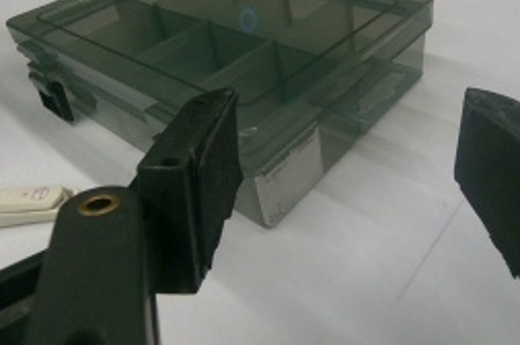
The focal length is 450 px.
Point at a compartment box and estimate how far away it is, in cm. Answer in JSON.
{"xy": [206, 23], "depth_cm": 23.6}
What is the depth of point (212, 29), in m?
0.235
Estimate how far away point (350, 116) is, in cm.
18.9
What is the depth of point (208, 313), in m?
0.150
